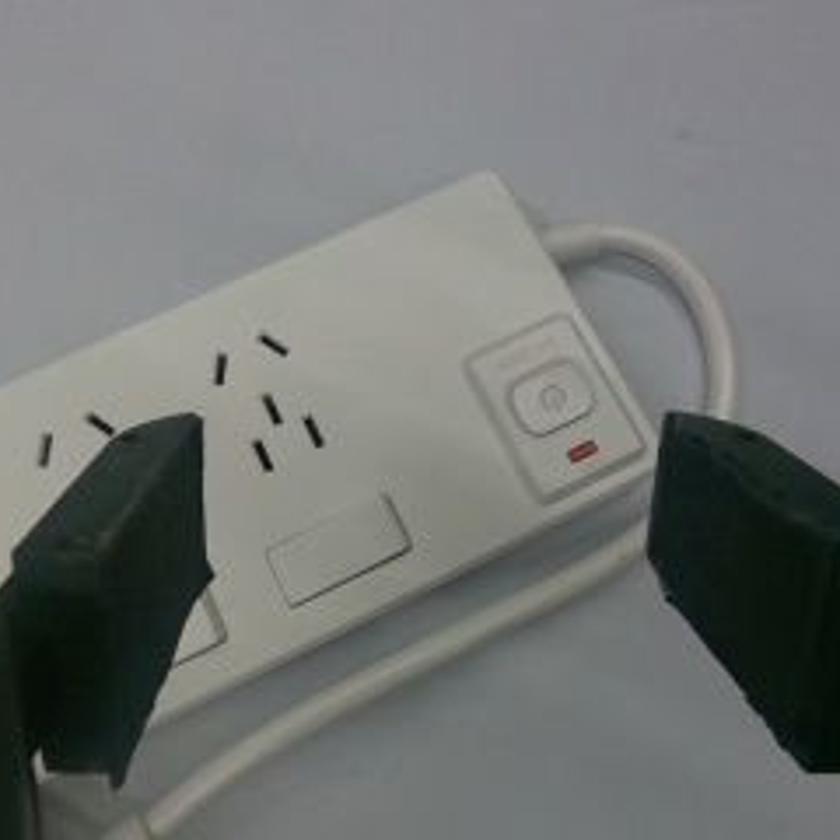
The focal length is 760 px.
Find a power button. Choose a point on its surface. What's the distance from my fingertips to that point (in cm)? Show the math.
Where the fingertips would meet: at (419, 463), depth ≈ 11.2 cm
Power button: at (554, 400), depth ≈ 17.1 cm
Forward = object depth - fingertip depth = 17.1 - 11.2 = 5.9 cm
Right of the fingertips ≈ 3.5 cm
Down from the fingertips ≈ -1.1 cm
Straight-line distance = √(forward² + right² + down²) = √(5.9² + 3.5² + (-1.1)²) = 6.9 cm
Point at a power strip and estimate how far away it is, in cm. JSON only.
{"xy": [400, 379], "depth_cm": 17.6}
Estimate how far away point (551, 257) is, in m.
0.20
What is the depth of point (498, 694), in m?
0.18
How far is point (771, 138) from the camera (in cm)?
21.7
